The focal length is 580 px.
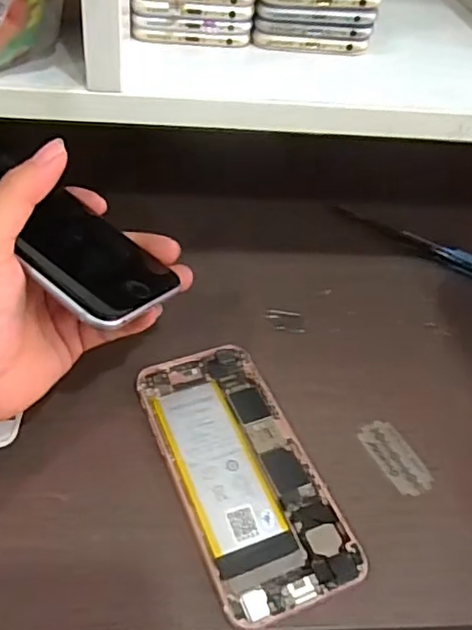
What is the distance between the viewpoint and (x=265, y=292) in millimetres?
379

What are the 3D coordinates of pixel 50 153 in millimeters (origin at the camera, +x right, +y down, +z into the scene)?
(-75, -65, 229)

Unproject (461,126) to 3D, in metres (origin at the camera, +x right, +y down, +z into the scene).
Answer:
(0.114, -0.095, 0.296)

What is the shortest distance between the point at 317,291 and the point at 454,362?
0.09 m

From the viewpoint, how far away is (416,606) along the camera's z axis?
0.870 feet

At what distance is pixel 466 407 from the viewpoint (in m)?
0.34

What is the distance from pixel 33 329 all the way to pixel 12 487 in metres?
0.08

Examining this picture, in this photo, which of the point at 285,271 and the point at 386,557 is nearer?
the point at 386,557

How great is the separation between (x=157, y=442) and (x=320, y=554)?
0.09 metres

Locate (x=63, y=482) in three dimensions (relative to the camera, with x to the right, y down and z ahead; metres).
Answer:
(-0.083, 0.080, 0.282)

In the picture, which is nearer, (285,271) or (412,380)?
(412,380)

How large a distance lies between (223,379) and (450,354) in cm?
14.4

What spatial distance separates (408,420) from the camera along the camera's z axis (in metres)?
0.33

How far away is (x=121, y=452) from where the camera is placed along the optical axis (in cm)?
29.2

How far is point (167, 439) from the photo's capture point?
0.30 meters

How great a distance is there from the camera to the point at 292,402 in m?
0.32

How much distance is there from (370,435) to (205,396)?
0.294 feet

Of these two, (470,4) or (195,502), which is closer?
(195,502)

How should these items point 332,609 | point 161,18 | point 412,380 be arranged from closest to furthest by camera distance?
1. point 332,609
2. point 161,18
3. point 412,380

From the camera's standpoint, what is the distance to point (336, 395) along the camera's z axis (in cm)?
33.2

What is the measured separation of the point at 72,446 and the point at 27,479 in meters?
0.03

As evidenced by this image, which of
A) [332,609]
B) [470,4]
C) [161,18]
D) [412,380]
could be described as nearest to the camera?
[332,609]

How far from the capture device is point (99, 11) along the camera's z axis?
0.777 feet
